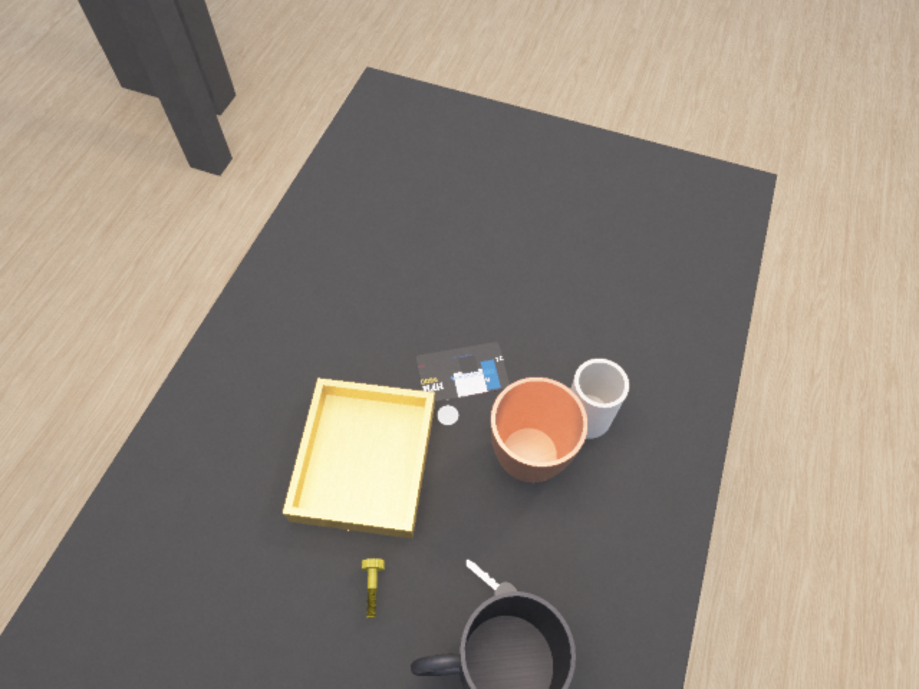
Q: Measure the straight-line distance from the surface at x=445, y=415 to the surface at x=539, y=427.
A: 9.0 cm
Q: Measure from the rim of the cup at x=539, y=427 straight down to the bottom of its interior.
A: 7.7 cm
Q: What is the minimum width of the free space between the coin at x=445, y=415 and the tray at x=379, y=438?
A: 0.4 cm
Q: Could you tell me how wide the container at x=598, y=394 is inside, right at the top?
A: 4.1 cm
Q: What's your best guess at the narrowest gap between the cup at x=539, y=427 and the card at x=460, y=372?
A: 4.5 cm
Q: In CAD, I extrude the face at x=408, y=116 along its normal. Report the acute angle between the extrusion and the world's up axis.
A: 0°
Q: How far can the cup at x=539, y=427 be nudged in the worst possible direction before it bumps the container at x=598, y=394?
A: 0.8 cm
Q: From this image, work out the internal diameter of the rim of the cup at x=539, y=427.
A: 7.4 cm
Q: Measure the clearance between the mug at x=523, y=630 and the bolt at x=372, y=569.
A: 5.8 cm
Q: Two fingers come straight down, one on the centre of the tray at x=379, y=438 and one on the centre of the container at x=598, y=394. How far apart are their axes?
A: 21.8 cm
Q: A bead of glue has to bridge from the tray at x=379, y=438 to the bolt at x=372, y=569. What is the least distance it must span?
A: 2.4 cm
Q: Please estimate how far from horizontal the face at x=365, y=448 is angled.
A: 0°
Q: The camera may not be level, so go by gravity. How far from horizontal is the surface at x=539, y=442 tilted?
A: 0°
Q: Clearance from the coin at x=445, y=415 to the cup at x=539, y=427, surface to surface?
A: 4.8 cm
